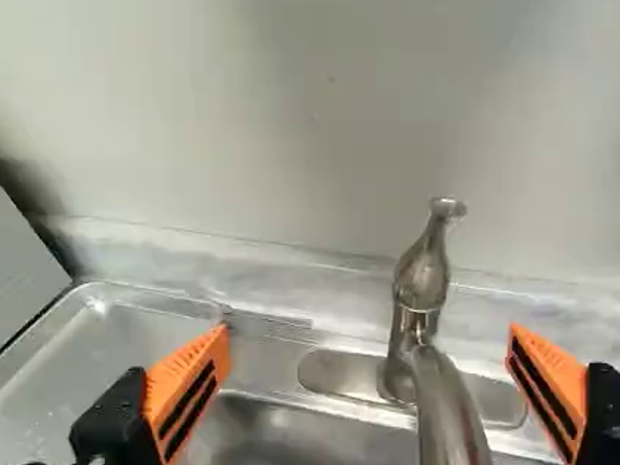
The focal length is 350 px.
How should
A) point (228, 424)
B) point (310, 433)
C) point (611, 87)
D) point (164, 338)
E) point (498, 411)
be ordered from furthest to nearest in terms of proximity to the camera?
point (164, 338), point (228, 424), point (310, 433), point (498, 411), point (611, 87)

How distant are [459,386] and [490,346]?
0.858 feet

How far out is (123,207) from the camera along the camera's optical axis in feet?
1.689

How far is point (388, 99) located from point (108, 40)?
0.271 meters

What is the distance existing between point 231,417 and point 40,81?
0.428 metres

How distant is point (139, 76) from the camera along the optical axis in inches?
15.08

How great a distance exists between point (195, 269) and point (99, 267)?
16.3 cm

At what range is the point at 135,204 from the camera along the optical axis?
506 mm

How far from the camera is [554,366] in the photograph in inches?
4.86

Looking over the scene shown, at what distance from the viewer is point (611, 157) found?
269 millimetres

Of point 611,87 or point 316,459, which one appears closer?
point 611,87

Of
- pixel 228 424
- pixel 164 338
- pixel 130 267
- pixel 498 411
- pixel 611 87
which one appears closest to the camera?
pixel 611 87

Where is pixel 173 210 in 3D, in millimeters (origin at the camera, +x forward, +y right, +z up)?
(489, -173, 27)

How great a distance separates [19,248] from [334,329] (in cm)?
39.4

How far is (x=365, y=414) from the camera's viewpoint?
0.363 metres

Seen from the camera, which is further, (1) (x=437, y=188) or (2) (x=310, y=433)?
(2) (x=310, y=433)

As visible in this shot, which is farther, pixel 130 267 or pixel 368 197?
pixel 130 267

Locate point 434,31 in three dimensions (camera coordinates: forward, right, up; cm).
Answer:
(26.8, 9.6, 15.4)

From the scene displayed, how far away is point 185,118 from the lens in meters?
0.397

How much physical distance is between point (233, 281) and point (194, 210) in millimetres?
105

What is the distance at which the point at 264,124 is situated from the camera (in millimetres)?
368

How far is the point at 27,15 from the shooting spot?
0.385 m

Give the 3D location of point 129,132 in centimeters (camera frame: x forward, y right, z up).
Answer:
(43.3, -19.7, 11.0)
